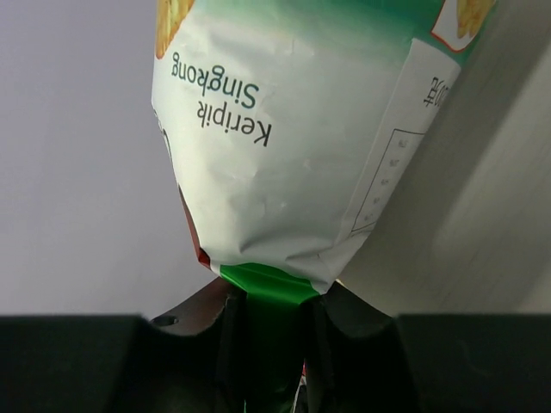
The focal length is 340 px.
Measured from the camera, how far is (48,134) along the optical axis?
1.647 feet

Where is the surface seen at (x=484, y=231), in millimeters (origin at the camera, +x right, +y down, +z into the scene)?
(72, 8, 117)

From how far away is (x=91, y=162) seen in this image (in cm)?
54.1

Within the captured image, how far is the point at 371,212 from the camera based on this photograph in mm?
97

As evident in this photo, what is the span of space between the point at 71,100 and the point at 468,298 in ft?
1.86

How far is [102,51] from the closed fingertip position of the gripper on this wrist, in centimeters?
49.1

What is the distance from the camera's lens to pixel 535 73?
10.9 cm

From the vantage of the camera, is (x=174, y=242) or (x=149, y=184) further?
(x=174, y=242)

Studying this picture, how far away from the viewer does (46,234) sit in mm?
561

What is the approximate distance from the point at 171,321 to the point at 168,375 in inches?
0.88

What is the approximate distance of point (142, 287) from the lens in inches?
26.63

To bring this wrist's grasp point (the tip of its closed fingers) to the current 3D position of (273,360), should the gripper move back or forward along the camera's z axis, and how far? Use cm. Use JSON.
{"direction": "back", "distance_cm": 4.5}

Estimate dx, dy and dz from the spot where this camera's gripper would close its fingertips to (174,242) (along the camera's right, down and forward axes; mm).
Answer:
(-204, 44, 513)

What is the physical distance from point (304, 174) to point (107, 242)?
616 millimetres

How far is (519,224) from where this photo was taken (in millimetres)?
108

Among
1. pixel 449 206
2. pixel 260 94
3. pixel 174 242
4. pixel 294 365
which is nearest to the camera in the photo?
pixel 260 94

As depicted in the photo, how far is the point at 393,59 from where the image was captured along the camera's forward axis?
0.255 feet

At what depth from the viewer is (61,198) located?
54.7cm

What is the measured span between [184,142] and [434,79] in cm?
6.7

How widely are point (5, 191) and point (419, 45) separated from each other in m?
0.63

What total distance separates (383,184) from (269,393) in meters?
0.08

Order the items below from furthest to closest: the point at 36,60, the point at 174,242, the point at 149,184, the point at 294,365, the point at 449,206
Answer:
the point at 174,242, the point at 149,184, the point at 36,60, the point at 449,206, the point at 294,365

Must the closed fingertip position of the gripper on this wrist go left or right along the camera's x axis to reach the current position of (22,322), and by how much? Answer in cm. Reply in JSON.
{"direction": "left", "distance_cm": 2.4}

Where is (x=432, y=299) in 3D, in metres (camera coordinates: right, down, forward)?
(0.059, 0.034, 0.128)

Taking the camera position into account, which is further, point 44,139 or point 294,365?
point 44,139

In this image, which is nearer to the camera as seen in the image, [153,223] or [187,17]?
[187,17]

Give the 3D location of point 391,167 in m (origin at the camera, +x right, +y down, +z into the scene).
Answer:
(0.030, -0.012, 0.091)
